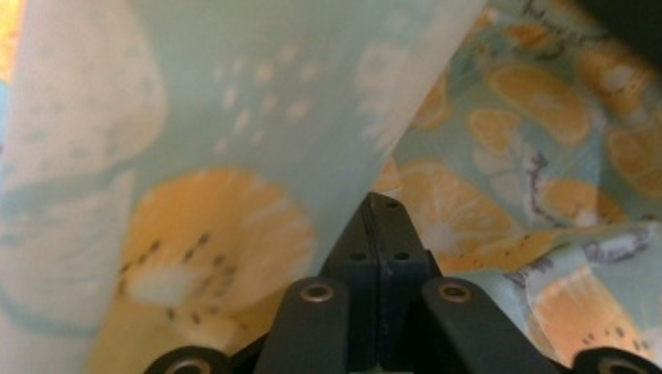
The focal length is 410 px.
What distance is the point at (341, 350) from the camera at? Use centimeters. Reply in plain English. From the lens, the point at (341, 350) is about 5.7 cm away.
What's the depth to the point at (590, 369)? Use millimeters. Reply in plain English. The distance between the lens and the point at (590, 369) is 56 mm.
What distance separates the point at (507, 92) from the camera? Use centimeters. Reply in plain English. The estimated depth of the point at (507, 92) from the camera is 17.9 cm.
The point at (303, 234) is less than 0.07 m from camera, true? no
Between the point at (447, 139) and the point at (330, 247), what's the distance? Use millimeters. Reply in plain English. The direct distance between the point at (447, 139) and the point at (330, 247) works out to 87 mm.
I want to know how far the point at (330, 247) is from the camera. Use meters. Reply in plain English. The point at (330, 247) sits 0.086 m from the camera.
